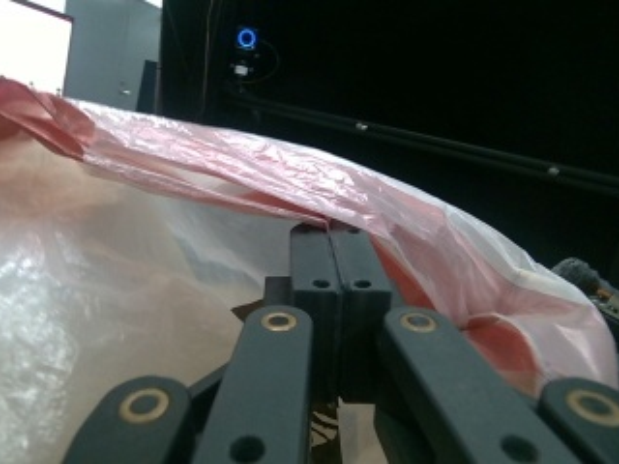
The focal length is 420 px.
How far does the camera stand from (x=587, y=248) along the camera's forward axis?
3.087 feet

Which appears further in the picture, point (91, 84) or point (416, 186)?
point (91, 84)

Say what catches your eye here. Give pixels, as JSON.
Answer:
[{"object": "plastic bag", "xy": [190, 165]}]

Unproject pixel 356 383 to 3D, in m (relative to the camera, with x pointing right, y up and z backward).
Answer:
(0.009, -0.030, -0.085)

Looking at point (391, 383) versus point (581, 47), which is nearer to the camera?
point (391, 383)

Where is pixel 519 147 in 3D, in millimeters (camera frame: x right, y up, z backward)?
(482, 195, -1000)

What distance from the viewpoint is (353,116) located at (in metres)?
1.240

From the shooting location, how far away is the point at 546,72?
96.8cm

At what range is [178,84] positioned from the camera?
133.2 centimetres

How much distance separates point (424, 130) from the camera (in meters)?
1.117

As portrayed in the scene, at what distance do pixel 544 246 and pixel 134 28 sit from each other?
15.719ft

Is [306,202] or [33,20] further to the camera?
[33,20]

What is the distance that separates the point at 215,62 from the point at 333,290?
1.436 meters

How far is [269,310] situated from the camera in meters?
0.076

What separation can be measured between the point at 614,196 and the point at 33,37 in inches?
72.91

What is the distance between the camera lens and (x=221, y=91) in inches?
55.75

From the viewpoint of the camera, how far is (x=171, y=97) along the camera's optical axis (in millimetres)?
1339

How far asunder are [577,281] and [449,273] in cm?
12.6
